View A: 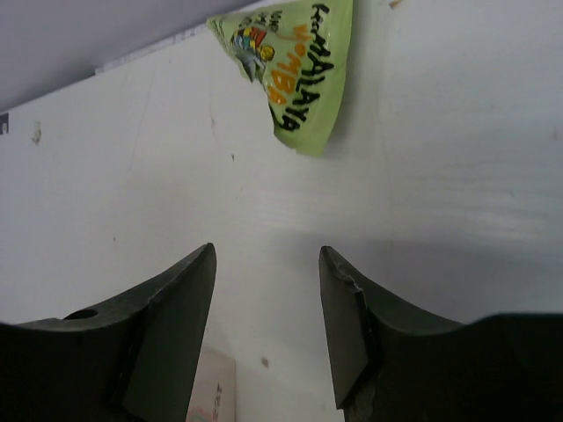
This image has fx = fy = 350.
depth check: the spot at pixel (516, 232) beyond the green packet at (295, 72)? No.
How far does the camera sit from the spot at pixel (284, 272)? 19.8 centimetres.
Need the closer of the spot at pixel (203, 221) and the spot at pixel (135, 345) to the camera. The spot at pixel (135, 345).
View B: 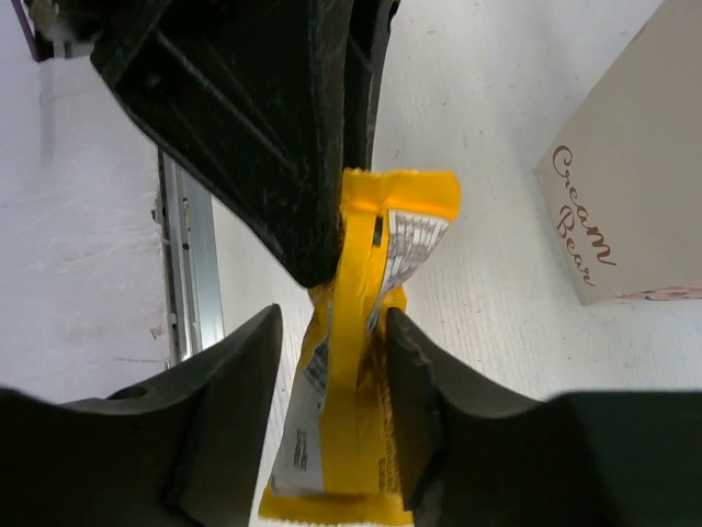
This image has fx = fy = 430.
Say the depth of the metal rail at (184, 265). 34.8 centimetres.
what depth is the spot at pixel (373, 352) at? 13.3 centimetres.
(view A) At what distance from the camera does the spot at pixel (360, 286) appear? 9.8 centimetres.
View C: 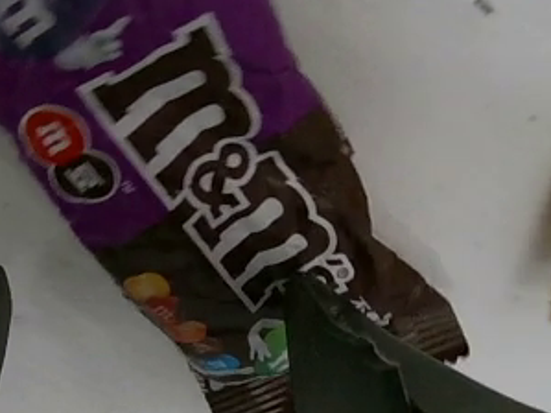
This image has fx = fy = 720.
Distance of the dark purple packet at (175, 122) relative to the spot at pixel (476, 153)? 7.2 centimetres.
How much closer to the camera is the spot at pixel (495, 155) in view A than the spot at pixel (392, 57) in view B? 22.4 centimetres.
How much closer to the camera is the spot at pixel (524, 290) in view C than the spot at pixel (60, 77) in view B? 21.3 centimetres.
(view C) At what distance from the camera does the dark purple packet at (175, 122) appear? 11.7 centimetres.
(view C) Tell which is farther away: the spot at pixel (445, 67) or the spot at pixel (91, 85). The spot at pixel (445, 67).
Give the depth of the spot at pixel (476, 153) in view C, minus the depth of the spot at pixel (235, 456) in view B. 7.4 centimetres.
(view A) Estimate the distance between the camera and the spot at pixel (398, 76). 15.6 centimetres.
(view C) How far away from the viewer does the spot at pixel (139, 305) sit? 13.8 centimetres.
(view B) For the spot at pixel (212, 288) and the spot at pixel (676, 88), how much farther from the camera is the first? 16.7 centimetres.
